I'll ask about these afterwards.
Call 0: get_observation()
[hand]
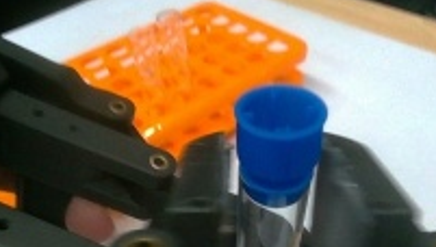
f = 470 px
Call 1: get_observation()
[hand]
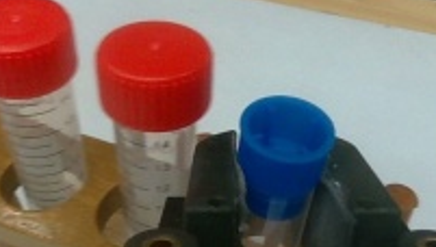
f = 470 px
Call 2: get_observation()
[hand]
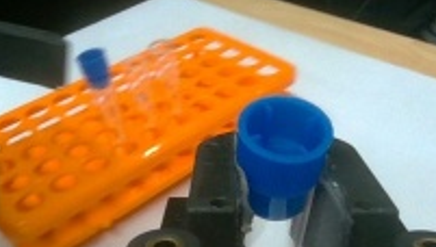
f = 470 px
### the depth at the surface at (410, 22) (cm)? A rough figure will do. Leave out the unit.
170

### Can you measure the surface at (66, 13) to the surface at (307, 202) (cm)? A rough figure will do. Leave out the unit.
126

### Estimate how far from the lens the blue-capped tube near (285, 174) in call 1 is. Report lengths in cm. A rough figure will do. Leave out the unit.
7

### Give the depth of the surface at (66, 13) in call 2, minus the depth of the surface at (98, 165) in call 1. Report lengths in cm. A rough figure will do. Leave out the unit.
111

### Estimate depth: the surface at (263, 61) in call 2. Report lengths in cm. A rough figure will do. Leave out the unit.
39

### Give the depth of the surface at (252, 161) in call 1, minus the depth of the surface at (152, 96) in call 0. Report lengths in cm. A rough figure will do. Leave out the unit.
-24

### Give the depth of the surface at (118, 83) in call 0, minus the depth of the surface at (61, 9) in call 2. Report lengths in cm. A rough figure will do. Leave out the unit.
-88

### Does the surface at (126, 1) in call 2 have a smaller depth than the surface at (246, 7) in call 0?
no

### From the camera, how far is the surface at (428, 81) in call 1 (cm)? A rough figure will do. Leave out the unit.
29

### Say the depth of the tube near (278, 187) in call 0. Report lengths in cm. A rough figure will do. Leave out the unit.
9

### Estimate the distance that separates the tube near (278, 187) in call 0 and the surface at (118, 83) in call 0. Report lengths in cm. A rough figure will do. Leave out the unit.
27

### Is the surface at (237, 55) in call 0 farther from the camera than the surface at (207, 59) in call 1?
yes

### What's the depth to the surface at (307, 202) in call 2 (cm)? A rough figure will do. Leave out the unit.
8

